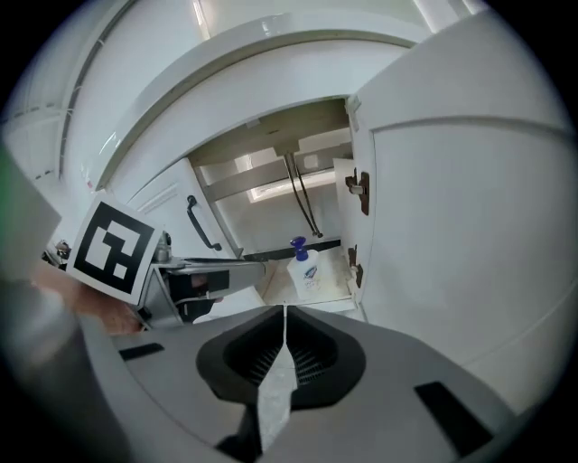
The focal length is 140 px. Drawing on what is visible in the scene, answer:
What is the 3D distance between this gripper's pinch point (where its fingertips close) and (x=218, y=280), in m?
0.06

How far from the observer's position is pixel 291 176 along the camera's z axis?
0.45 meters

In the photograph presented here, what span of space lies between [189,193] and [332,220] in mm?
661

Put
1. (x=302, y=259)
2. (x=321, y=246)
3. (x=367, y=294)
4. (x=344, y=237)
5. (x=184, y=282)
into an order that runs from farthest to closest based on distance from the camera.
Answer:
(x=321, y=246) > (x=344, y=237) > (x=302, y=259) > (x=367, y=294) > (x=184, y=282)

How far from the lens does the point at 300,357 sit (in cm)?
8.1

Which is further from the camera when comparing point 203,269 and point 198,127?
point 198,127

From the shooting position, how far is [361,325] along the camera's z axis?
0.06m

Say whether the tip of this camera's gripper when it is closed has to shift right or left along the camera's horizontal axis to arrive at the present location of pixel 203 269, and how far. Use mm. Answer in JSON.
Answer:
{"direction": "left", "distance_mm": 70}

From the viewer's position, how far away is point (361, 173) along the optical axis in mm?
175

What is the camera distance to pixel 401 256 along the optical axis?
12.2cm

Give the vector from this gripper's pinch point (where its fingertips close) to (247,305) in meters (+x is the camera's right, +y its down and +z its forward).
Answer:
(-0.124, 0.176, 0.303)

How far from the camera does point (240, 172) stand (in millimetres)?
601

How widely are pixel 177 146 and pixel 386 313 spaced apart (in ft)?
1.39

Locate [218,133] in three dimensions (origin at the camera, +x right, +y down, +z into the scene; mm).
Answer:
(-101, -148, 160)

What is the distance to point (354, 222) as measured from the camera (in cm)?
30.2

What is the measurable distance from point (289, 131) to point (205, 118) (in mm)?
191

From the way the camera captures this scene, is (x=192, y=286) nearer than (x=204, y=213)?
Yes

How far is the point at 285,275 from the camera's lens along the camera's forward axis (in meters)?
0.52

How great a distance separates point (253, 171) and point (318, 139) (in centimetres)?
31.9

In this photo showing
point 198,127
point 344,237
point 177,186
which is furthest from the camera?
point 344,237

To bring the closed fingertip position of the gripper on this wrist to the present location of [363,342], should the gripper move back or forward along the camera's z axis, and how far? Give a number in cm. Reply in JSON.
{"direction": "back", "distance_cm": 5.7}

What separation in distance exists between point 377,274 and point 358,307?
0.17 meters

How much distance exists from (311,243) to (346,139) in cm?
56.9

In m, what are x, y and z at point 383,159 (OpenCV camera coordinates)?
(0.102, -0.080, 0.117)

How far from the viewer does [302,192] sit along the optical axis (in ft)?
2.09

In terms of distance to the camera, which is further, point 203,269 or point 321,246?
point 321,246

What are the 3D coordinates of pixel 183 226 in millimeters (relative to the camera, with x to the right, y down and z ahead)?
(-222, -18, 253)
